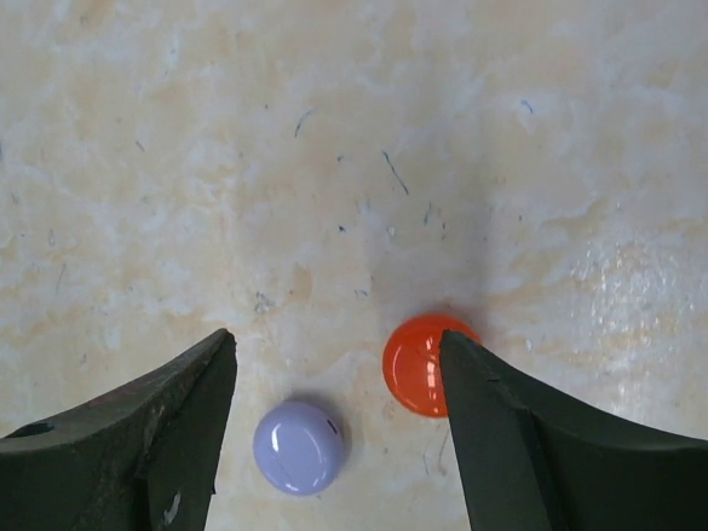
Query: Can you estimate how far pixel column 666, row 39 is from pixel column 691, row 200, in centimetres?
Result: roughly 6.7 cm
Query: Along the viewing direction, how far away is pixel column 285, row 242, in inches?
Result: I'd say 10.0 in.
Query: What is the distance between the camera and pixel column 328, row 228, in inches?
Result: I'd say 9.7 in.
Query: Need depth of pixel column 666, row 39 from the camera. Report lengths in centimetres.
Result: 19.4 cm.
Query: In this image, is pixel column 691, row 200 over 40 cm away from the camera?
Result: no
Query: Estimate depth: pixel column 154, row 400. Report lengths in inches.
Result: 3.5 in from the camera.
